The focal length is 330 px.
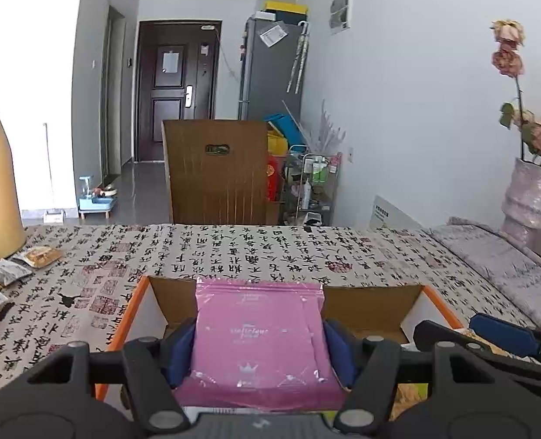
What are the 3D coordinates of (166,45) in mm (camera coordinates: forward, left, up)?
(3952, 1426, 2482)

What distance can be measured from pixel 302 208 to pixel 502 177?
1442 mm

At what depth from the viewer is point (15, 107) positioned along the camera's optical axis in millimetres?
1959

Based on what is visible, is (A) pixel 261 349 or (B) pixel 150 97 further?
(B) pixel 150 97

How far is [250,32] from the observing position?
103.25 inches

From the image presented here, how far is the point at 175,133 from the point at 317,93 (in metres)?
1.80

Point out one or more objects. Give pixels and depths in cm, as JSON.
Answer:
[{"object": "box", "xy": [370, 308], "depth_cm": 35.9}]

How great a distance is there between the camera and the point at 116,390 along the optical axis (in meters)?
0.20

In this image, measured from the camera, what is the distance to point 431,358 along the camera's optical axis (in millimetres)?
84

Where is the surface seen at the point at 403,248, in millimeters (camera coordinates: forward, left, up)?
(629, -273, -56)

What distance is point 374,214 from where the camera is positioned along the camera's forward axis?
5.299 ft

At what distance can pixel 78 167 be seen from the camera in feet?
8.03

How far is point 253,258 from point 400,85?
1287 millimetres

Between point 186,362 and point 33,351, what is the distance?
295mm

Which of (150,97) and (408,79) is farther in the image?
(150,97)

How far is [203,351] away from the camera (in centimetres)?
11.6

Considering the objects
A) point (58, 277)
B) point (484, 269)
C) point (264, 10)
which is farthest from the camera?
point (264, 10)

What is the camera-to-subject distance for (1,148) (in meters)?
0.40
